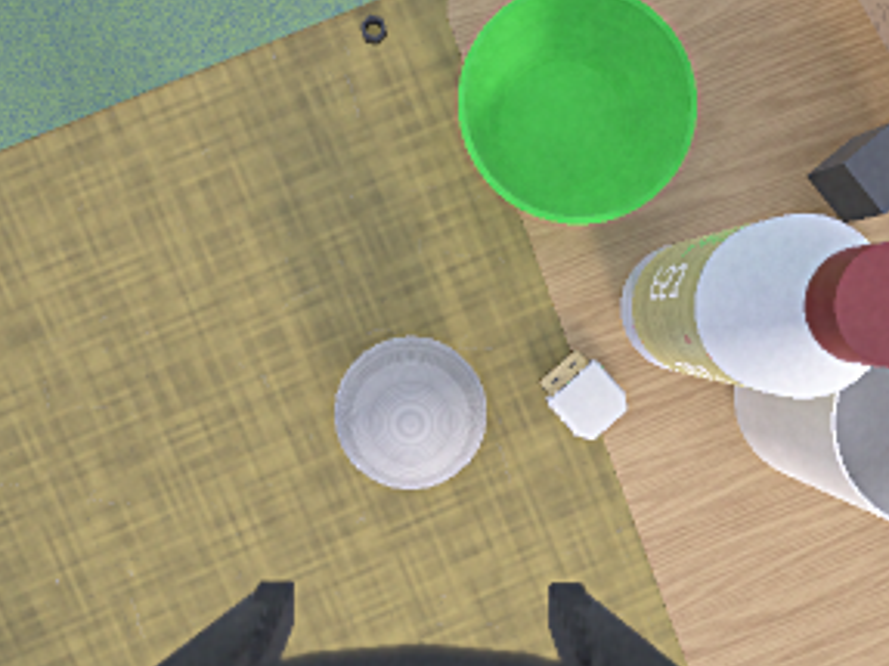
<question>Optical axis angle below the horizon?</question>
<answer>87°</answer>
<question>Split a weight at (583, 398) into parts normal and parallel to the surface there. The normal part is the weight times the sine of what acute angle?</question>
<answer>89°</answer>
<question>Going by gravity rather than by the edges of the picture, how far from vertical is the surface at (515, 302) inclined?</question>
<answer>90°</answer>
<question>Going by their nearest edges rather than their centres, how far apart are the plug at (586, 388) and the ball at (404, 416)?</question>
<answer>0.029 m</answer>
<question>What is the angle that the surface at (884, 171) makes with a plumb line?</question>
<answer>90°</answer>
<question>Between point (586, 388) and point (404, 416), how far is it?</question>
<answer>0.087 m</answer>
